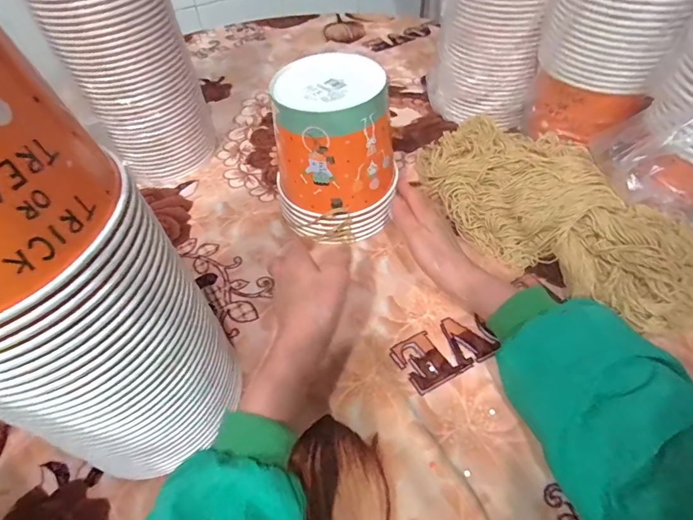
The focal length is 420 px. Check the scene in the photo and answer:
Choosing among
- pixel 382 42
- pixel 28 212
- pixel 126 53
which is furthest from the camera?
pixel 382 42

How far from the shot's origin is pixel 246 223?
1.928 ft

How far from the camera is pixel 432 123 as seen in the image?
712 mm

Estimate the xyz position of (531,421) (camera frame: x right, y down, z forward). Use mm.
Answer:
(163, 142, 370)

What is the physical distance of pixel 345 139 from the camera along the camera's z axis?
1.467 feet

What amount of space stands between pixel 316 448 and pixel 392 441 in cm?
7.1

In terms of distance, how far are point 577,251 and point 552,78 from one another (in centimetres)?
24.5

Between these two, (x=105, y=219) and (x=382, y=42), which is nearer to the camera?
(x=105, y=219)

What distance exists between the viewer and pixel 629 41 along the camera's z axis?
18.78 inches

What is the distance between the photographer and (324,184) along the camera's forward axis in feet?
1.596

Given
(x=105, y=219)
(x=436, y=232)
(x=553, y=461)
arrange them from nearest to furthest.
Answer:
(x=105, y=219), (x=553, y=461), (x=436, y=232)

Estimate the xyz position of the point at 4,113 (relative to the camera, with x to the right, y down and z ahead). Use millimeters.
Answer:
(-147, -63, 176)

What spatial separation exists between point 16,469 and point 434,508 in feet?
1.287

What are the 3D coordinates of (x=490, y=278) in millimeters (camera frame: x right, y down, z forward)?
(149, 20, 436)

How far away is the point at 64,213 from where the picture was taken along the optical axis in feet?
0.671

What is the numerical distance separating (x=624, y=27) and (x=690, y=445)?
1.425 ft

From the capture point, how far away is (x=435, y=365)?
1.434 ft

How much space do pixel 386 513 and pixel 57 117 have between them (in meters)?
0.367

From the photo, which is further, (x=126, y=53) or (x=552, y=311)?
(x=126, y=53)

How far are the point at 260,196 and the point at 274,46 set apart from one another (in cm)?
49.8

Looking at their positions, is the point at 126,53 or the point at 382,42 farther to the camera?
the point at 382,42

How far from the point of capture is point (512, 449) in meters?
0.380

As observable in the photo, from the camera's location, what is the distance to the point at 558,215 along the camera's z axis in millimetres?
469
